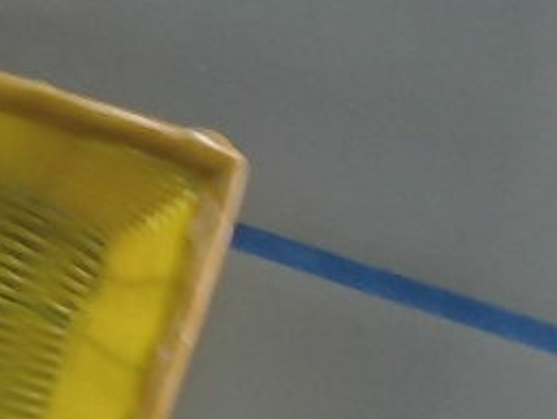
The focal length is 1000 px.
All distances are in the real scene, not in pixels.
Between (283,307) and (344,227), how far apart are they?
3.7 centimetres

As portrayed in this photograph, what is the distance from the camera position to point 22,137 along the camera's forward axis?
12.47 inches

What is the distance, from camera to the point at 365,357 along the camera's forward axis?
1.216 ft

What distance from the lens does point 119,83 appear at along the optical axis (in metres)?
0.37

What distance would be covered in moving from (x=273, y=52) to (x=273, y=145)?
35 mm

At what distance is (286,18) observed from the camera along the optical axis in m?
0.38

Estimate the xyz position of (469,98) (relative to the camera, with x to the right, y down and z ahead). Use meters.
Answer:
(0.069, -0.041, 0.380)

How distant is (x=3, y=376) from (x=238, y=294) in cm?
9.1

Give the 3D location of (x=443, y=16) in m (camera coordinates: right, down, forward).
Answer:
(0.060, -0.072, 0.381)

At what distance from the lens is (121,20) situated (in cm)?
37.1

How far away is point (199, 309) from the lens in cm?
30.5

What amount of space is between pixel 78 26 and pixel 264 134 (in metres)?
0.08

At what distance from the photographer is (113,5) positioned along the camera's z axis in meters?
0.37

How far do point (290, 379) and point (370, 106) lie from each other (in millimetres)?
104

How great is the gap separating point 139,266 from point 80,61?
88 millimetres

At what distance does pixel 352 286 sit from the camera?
0.37 metres

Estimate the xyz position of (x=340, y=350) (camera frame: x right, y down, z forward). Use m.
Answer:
(0.022, 0.051, 0.370)

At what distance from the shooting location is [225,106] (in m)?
0.37
